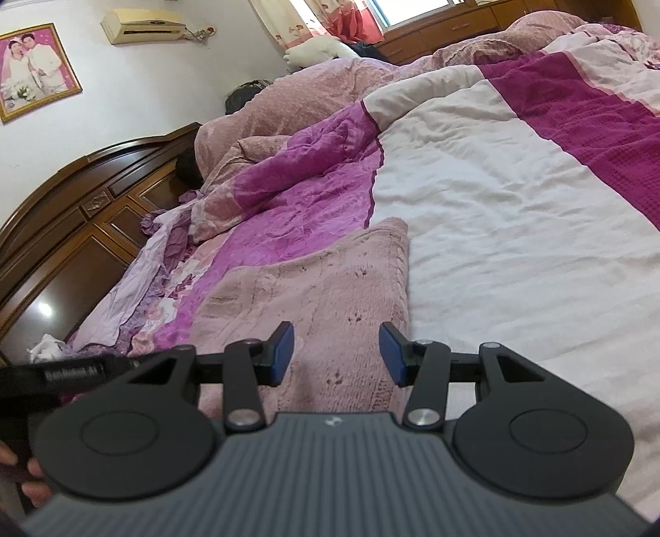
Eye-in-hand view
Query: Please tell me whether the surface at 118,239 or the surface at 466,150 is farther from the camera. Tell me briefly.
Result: I think the surface at 118,239.
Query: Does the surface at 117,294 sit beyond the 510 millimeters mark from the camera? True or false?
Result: True.
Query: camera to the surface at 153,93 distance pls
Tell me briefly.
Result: It's roughly 1647 millimeters from the lens.
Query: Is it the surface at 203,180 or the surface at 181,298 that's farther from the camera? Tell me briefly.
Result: the surface at 203,180
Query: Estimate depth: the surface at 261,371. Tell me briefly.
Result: 91 millimeters or so.
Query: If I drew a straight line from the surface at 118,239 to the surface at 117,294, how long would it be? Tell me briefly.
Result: It comes to 602 millimeters.
